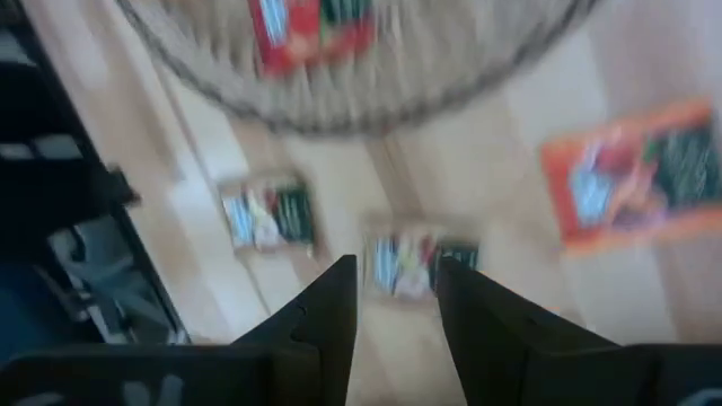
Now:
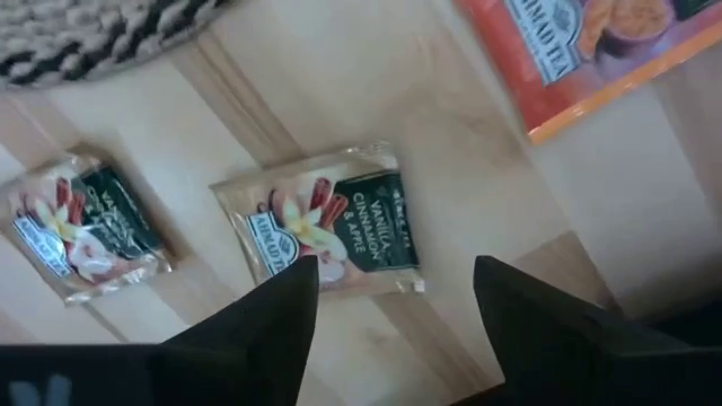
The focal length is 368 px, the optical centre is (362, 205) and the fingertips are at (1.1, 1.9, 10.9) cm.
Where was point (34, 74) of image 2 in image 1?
[281, 123]
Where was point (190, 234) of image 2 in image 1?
[332, 238]
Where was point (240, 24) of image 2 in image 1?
[413, 137]
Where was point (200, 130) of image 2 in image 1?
[364, 182]
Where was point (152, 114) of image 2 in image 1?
[339, 164]
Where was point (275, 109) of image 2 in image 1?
[417, 187]
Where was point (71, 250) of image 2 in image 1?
[257, 228]
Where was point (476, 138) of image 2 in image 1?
[532, 241]
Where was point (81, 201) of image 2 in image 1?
[277, 201]
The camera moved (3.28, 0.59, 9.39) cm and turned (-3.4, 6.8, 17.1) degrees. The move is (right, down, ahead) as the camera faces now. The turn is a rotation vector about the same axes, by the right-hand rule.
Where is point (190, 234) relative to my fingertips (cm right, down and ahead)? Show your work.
Same point in image 1: (332, 238)
Lens distortion: small
With the camera's turn undone = (332, 238) rotated by (3.4, -6.8, -17.1) degrees = (296, 231)
Parallax in x = 296 - 190 = 106 px
Pixels from centre = 296 - 362 = -66 px
Depth = (focal length · move right - pixels from centre · move ahead) / parallax = (368 · 3.28 - (-66) · 9.39) / 106 = (1207.04 - (-619.74)) / 106 = 1826.78 / 106 = 17.2 cm
Right of the camera = (x - centre x) · depth / focal length = (190 - 362) · 17.2 / 368 = -8.0 cm
Down from the camera = (y - centre y) · depth / focal length = (234 - 205) · 17.2 / 368 = 1.4 cm
From the fingertips = (right, down, depth) - fingertips = (-8.0, 1.4, 17.2) - (1.1, 1.9, 10.9) = (-9.1, -0.5, 6.3) cm
If I closed now, would that point be between the fingertips? no
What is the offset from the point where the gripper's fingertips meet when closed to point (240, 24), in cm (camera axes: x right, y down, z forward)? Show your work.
Same point in image 1: (413, 137)
Lens distortion: small
With the camera's turn undone = (413, 137) rotated by (3.4, -6.8, -17.1) degrees = (344, 109)
Parallax in x = 344 - 240 = 104 px
Pixels from centre = 344 - 362 = -18 px
Depth = (focal length · move right - pixels from centre · move ahead) / parallax = (368 · 3.28 - (-18) · 9.39) / 104 = (1207.04 - (-169.02)) / 104 = 1376.06 / 104 = 13.2 cm
Right of the camera = (x - centre x) · depth / focal length = (240 - 362) · 13.2 / 368 = -4.4 cm
Down from the camera = (y - centre y) · depth / focal length = (24 - 205) · 13.2 / 368 = -6.5 cm
From the fingertips = (right, down, depth) - fingertips = (-4.4, -6.5, 13.2) - (1.1, 1.9, 10.9) = (-5.5, -8.4, 2.3) cm
If I closed now, would that point be between the fingertips? no
